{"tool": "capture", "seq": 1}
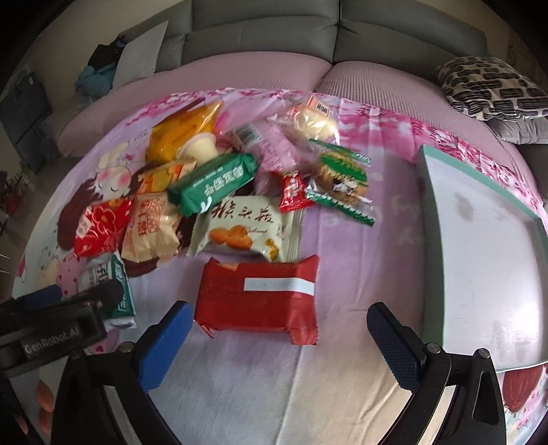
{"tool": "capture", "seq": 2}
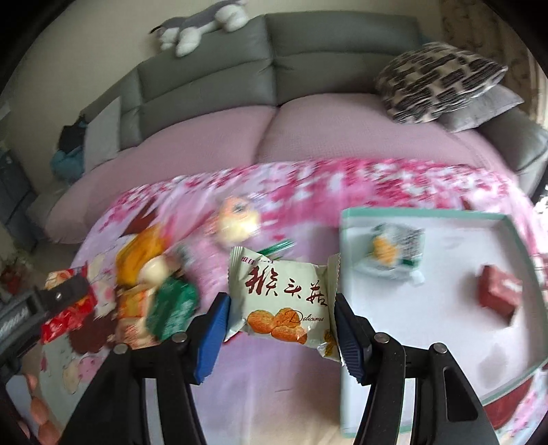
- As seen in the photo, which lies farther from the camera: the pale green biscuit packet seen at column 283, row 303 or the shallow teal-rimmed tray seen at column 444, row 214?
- The shallow teal-rimmed tray
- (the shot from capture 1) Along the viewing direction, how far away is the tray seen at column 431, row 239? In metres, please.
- 0.139 m
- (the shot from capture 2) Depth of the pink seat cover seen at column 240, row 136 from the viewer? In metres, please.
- 0.554 m
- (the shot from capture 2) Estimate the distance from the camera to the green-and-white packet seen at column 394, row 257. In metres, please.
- 0.184 m
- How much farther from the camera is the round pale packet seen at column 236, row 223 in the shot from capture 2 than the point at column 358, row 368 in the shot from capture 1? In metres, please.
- 0.128 m
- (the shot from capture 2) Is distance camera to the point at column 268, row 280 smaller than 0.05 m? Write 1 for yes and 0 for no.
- 0
